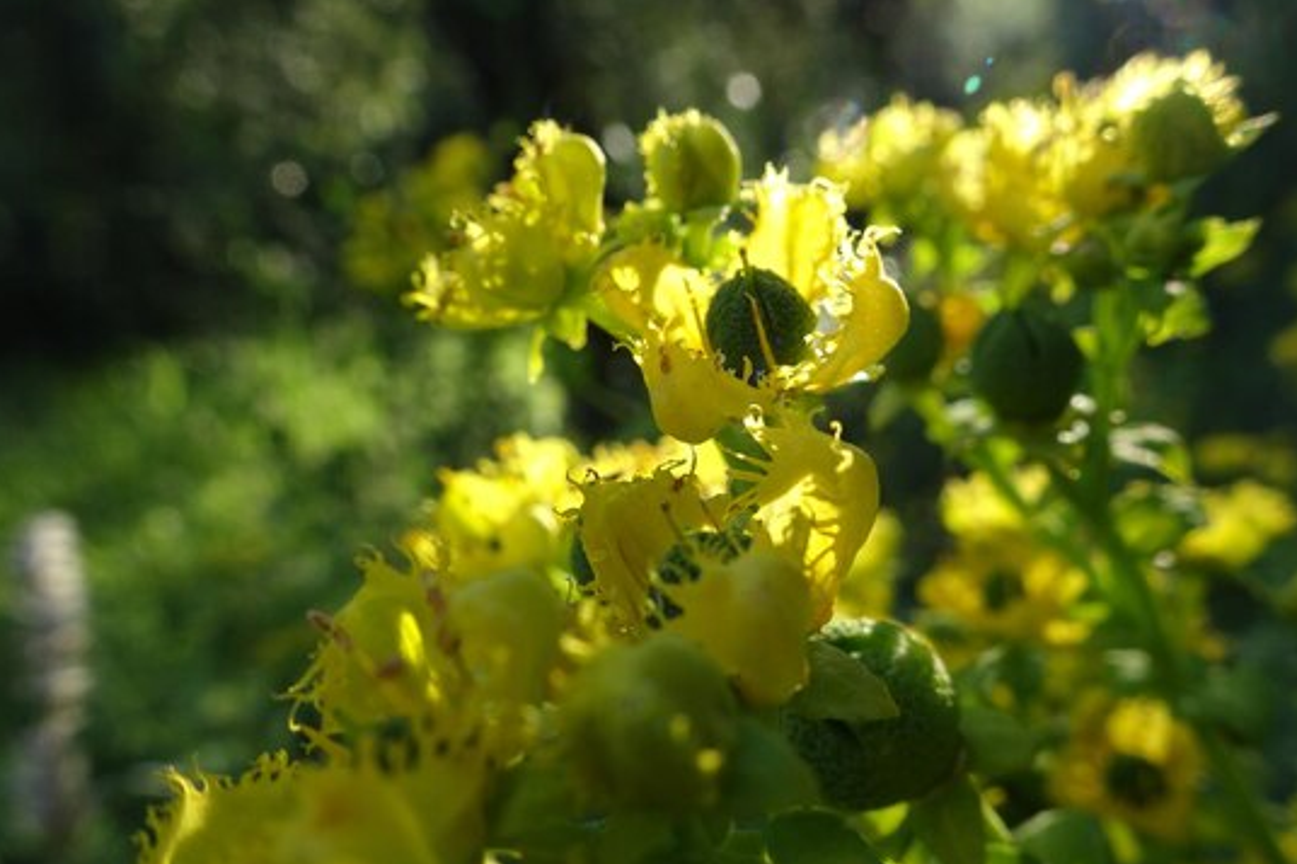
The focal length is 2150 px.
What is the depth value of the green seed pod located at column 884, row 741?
about 10.0 cm
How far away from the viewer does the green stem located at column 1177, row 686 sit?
about 13.1 cm
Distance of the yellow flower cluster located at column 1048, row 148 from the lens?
about 12.7 cm
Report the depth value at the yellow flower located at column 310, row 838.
about 8.2 cm
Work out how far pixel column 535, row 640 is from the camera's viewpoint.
about 8.7 cm
